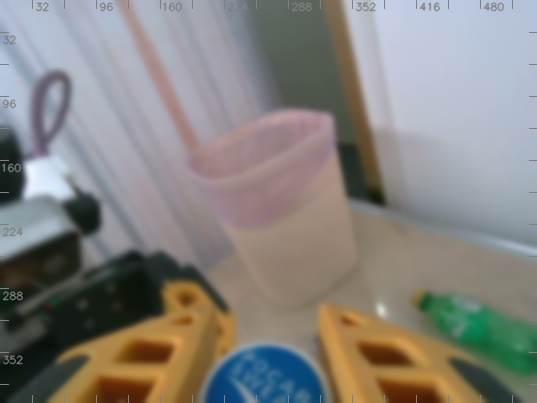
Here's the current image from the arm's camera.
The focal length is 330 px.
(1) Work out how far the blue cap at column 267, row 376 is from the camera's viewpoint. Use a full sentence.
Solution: Seen from the camera, the blue cap at column 267, row 376 lies at a depth of 6.5cm.
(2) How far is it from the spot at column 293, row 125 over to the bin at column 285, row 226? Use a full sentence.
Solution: distance from the spot at column 293, row 125 to the bin at column 285, row 226 is roughly 22.8cm
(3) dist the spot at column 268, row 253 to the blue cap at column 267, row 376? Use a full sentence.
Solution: The segment joining the spot at column 268, row 253 and the blue cap at column 267, row 376 has a length of 48.9cm.
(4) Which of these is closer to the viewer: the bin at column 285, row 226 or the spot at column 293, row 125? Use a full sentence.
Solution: Between the bin at column 285, row 226 and the spot at column 293, row 125, the one that comes first in depth is the bin at column 285, row 226.
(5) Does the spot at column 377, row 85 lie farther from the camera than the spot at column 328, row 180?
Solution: Yep
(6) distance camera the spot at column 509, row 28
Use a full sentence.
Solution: Measured from the camera, the spot at column 509, row 28 is 47.6cm away.
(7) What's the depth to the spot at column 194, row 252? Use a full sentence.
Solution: The camera sees the spot at column 194, row 252 at a depth of 87.7cm.
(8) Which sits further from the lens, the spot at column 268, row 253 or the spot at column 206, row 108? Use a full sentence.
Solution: Of the spot at column 206, row 108 and the spot at column 268, row 253, the one with the larger depth is the spot at column 206, row 108.
